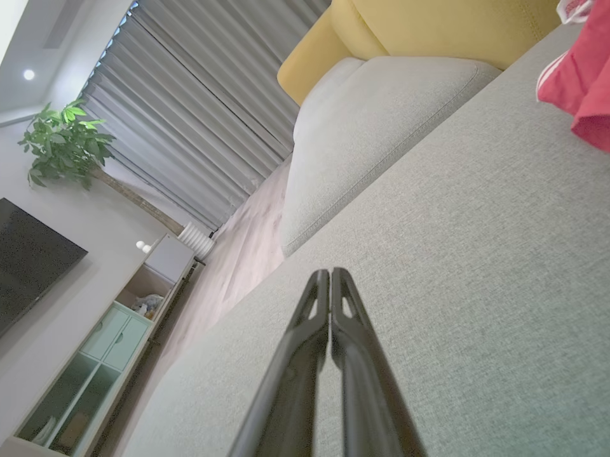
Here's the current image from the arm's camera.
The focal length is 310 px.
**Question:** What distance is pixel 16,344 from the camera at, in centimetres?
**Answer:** 197.4 centimetres

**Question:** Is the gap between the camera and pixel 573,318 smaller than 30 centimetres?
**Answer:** yes

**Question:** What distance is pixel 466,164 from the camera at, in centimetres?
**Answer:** 28.0 centimetres

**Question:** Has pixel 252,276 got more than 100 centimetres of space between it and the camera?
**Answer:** yes

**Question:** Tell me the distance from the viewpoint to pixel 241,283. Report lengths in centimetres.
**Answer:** 192.2 centimetres

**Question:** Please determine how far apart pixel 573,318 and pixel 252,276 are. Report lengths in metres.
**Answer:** 1.796 metres

